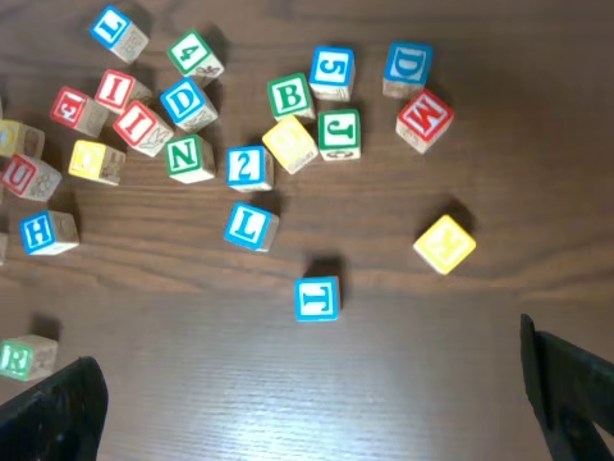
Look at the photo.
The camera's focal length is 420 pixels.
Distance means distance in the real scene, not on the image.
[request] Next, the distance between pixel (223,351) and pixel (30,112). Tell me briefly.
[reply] Somewhere around 30 cm.
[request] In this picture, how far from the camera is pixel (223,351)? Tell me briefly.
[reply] I'd estimate 34 cm.
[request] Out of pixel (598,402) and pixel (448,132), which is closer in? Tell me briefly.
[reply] The closer one is pixel (598,402).
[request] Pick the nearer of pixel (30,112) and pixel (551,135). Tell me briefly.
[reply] That would be pixel (551,135).
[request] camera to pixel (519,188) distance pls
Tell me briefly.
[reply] Around 31 cm.
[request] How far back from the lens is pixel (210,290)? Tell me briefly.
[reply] Approximately 35 cm.
